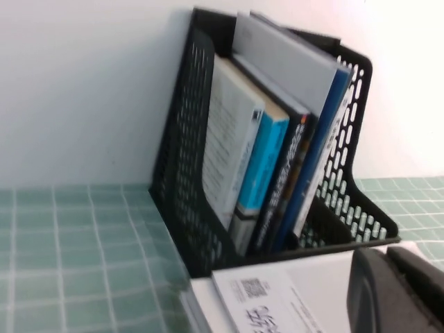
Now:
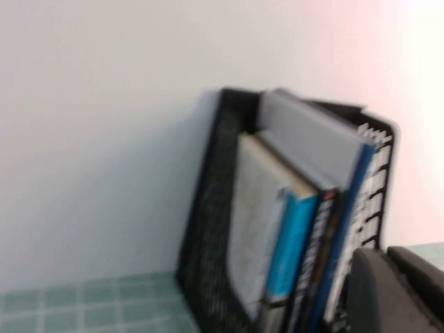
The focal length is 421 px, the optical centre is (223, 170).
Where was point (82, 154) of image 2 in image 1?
[44, 55]
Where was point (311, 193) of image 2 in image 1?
[284, 117]
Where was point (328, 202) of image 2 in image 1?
[301, 127]
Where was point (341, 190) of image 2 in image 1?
[315, 116]
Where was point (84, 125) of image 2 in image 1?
[48, 23]
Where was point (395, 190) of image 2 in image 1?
[366, 124]
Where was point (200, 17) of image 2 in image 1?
out of view
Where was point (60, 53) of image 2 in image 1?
out of view
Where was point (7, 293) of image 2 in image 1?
out of view
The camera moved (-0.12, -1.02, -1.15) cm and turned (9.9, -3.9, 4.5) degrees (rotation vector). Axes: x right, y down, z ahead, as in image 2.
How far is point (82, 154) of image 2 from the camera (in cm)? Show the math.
In image 1: (44, 55)
Lens distortion: small
With the camera's turn undone = (44, 55) rotated by (-9.9, 3.9, -4.5) degrees = (76, 145)
Disparity in y = 145 - 154 = -9 px, too small to triangulate
Depth by eye ≈ 53.7 cm
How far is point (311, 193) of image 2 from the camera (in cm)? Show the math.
In image 1: (284, 117)
Lens distortion: small
With the camera's turn undone = (284, 117) rotated by (-9.9, 3.9, -4.5) degrees = (312, 184)
Disparity in y = 184 - 193 = -9 px, too small to triangulate
Depth by eye ≈ 40.3 cm
